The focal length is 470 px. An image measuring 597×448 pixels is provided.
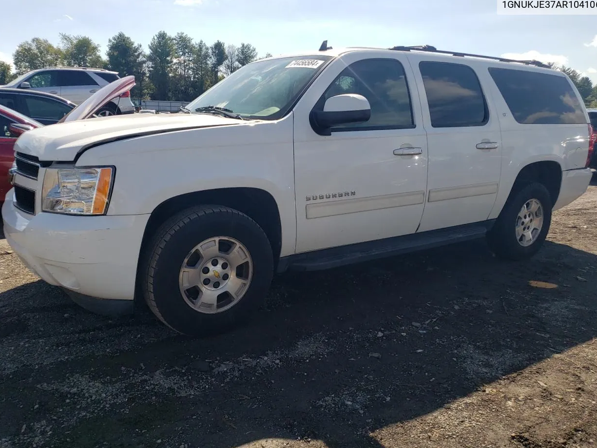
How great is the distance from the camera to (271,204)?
331 centimetres

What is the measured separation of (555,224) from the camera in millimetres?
6908

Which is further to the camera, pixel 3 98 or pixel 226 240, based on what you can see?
pixel 3 98

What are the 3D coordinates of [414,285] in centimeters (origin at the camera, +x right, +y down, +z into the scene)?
(106, 57, 432)

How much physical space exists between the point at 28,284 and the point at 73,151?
6.01 feet

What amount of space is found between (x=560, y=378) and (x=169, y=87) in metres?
82.5

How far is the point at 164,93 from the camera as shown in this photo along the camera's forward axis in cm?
7733

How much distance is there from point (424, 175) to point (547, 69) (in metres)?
2.54

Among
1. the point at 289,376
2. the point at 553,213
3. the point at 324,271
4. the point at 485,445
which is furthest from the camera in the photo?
the point at 553,213

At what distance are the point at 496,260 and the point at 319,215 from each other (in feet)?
8.76

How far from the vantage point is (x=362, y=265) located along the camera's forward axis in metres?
4.80

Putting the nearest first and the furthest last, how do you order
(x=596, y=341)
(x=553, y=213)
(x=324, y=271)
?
(x=596, y=341), (x=324, y=271), (x=553, y=213)

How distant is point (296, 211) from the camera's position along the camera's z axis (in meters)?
3.36

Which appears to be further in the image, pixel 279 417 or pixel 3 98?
pixel 3 98

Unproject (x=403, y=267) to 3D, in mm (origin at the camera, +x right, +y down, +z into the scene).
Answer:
(1070, 441, 4803)

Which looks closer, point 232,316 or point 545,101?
point 232,316

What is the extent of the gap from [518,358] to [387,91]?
2.21 meters

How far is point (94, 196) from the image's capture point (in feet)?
8.84

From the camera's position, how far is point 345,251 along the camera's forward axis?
374 cm

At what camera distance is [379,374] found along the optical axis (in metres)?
2.85

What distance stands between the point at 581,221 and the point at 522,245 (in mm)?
2827

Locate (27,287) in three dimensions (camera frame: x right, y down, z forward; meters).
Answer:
(-2.23, 0.52, 3.89)

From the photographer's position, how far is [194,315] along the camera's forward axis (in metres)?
3.05
